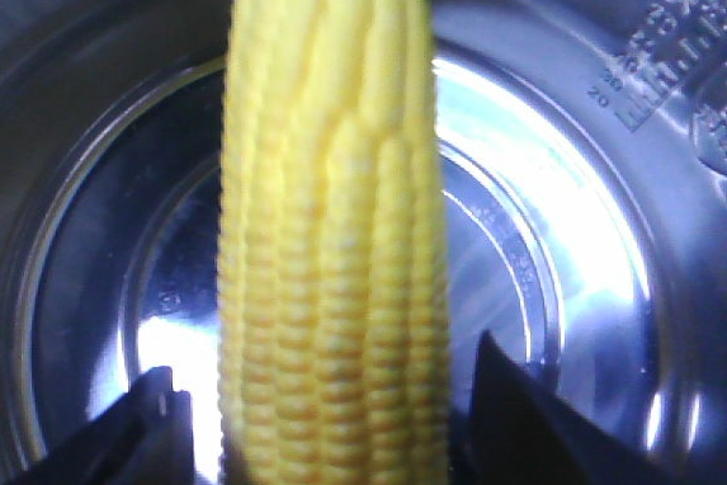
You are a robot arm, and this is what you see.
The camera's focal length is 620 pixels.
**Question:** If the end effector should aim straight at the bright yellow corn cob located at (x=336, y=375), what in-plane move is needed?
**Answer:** Right 0.0 centimeters, up 1.3 centimeters.

